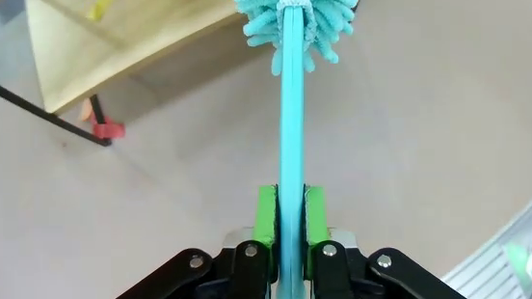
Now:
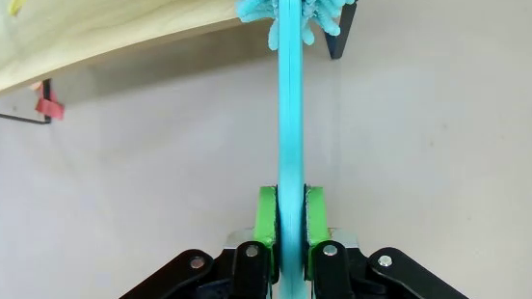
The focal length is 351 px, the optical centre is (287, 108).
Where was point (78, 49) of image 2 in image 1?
[188, 24]
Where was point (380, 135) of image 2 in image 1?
[396, 67]
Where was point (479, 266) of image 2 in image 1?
[501, 141]
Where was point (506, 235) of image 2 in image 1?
[509, 114]
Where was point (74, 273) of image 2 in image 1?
hidden
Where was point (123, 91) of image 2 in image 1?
[183, 92]
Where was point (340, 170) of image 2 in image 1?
[379, 98]
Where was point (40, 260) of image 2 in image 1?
[129, 286]
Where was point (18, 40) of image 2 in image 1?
[113, 35]
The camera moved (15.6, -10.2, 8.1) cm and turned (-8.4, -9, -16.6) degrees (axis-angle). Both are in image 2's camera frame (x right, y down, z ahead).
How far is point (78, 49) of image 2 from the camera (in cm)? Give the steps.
Match in image 1: (188, 24)
Lens distortion: too large to triangulate
Depth ≈ 24.6 cm
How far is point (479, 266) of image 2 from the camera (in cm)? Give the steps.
Match in image 1: (501, 141)
Lens distortion: too large to triangulate
Depth ≈ 35.3 cm
